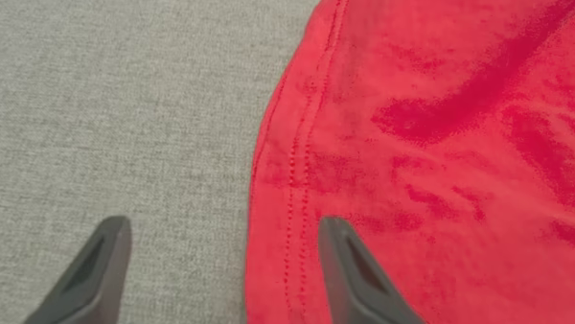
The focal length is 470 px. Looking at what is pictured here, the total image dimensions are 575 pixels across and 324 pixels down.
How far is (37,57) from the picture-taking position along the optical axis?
0.640 feet

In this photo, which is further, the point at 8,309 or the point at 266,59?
the point at 266,59

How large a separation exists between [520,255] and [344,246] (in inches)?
3.22

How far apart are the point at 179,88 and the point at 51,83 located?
0.175 feet

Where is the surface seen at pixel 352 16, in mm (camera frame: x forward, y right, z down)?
(214, 27, -63)

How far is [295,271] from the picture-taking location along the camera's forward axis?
0.137 meters

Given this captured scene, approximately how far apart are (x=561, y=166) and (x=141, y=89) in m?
0.157

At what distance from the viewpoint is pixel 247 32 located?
229 millimetres

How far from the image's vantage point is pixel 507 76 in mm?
203

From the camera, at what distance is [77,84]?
0.608 feet

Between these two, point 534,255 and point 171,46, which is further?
point 171,46

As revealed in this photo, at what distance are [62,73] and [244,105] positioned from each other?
0.079 m

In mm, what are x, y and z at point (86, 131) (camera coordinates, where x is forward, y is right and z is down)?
(167, -74, -12)

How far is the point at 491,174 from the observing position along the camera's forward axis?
17.3cm

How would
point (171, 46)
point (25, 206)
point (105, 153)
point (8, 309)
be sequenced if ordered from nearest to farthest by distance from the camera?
1. point (8, 309)
2. point (25, 206)
3. point (105, 153)
4. point (171, 46)

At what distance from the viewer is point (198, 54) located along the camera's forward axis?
211 mm

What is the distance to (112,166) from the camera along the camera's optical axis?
0.158 meters

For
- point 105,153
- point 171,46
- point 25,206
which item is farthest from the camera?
point 171,46

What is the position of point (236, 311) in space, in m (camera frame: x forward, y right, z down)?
(0.130, -0.014, 0.042)

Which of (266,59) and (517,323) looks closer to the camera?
(517,323)

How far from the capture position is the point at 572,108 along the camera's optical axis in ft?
0.649

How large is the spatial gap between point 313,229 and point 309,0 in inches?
6.07

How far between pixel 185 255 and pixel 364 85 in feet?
0.308
